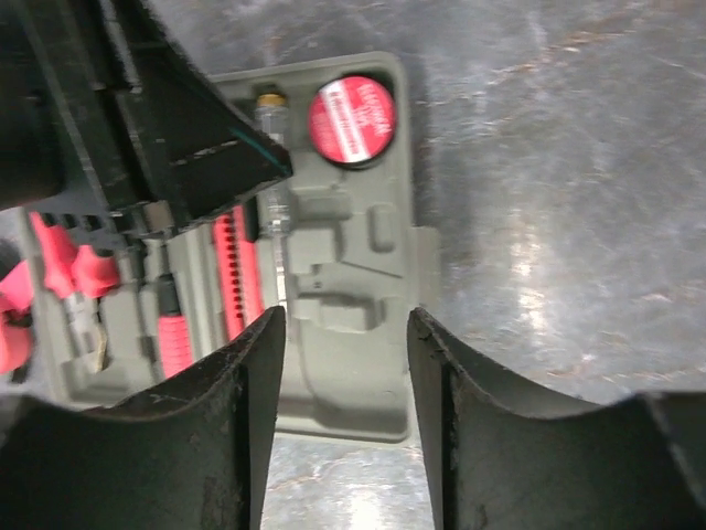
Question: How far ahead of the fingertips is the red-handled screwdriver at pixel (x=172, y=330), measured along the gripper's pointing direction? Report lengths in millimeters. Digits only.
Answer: 55

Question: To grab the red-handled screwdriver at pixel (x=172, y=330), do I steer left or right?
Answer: left

